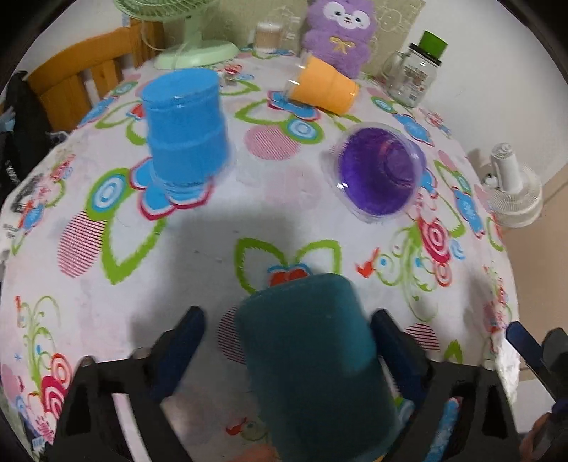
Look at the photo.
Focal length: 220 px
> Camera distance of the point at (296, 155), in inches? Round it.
8in.
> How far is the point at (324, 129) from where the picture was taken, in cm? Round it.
22cm.
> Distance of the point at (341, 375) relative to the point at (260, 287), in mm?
77mm.
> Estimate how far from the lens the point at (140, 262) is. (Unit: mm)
126mm.
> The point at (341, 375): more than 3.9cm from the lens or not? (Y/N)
Y.
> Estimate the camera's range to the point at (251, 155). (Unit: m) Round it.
0.18m.
